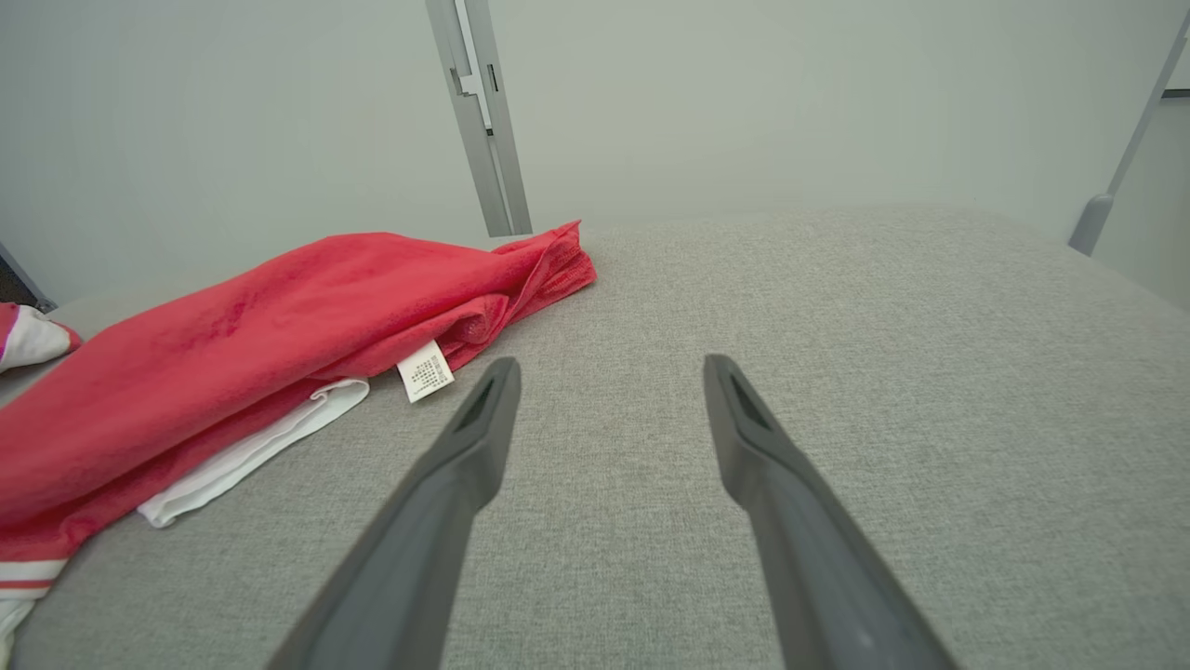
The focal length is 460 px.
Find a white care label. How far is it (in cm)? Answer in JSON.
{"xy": [423, 368], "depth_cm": 26.2}
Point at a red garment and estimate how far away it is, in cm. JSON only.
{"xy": [200, 368], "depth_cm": 24.8}
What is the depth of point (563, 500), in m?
0.202
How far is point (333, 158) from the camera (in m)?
0.721
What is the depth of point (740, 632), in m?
0.158
